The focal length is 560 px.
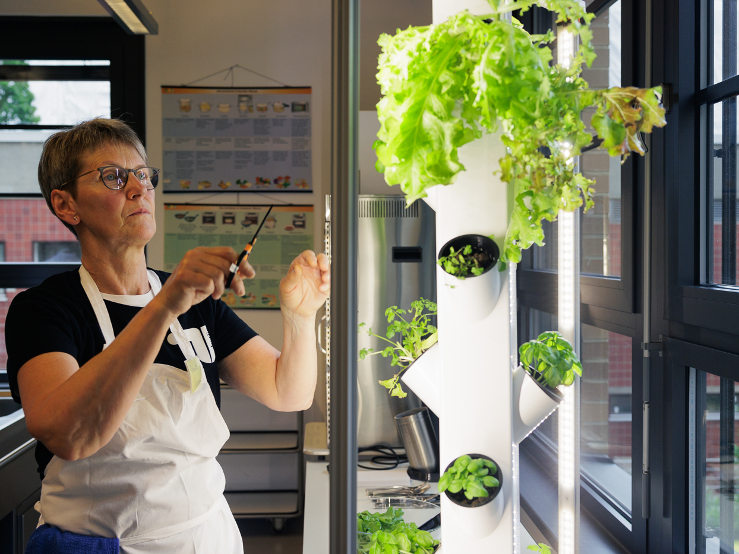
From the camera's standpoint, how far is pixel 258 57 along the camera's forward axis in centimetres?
325

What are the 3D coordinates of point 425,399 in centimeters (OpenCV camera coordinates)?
(8, 19, 86)

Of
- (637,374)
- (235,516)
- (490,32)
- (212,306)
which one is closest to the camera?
(490,32)

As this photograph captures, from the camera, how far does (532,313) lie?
2478mm

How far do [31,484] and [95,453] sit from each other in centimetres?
136

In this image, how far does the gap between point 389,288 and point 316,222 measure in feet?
3.67

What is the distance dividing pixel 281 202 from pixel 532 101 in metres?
2.76

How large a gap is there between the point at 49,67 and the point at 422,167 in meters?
3.35

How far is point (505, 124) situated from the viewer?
2.41 ft

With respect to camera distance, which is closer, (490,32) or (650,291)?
(490,32)

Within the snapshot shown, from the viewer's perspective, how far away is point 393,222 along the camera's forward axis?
230 cm

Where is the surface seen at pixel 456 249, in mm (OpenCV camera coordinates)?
(121, -39, 780)

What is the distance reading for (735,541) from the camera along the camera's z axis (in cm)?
129

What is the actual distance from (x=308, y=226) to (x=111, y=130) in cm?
215

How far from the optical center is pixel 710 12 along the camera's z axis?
53.7 inches

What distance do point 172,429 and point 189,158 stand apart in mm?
2463

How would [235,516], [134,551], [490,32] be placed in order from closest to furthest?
1. [490,32]
2. [134,551]
3. [235,516]

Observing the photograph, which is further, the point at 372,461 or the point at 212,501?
the point at 372,461

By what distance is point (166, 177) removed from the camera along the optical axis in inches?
128

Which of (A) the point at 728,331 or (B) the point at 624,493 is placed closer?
(A) the point at 728,331

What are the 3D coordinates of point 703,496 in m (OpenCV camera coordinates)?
(0.83, 0.55, 1.39)

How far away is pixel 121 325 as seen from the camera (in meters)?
1.13

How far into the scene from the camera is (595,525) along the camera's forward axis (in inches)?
70.7
